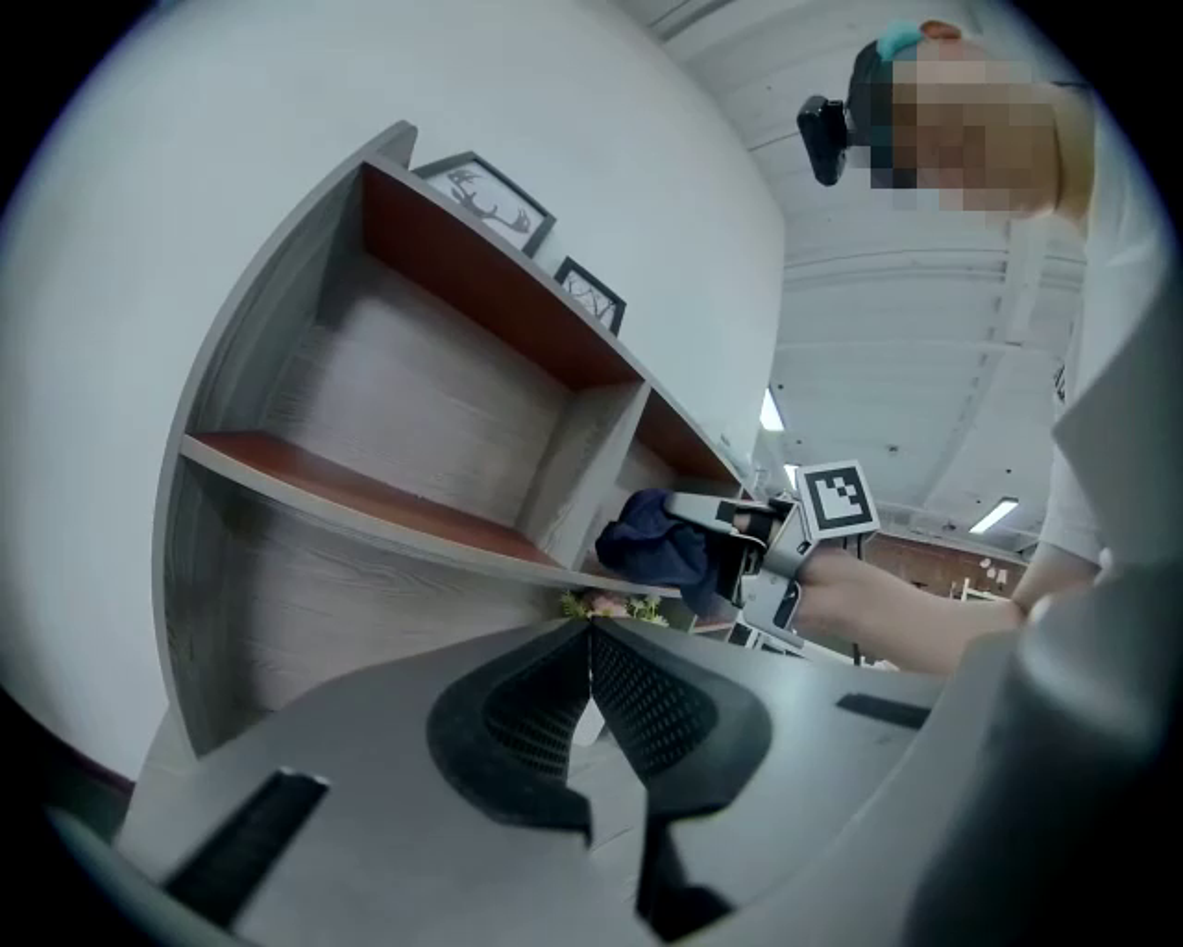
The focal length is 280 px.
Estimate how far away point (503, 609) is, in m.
0.354
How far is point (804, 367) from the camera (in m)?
2.129
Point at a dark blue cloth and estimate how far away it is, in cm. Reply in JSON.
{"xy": [651, 548], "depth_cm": 27.6}
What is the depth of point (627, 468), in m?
0.469
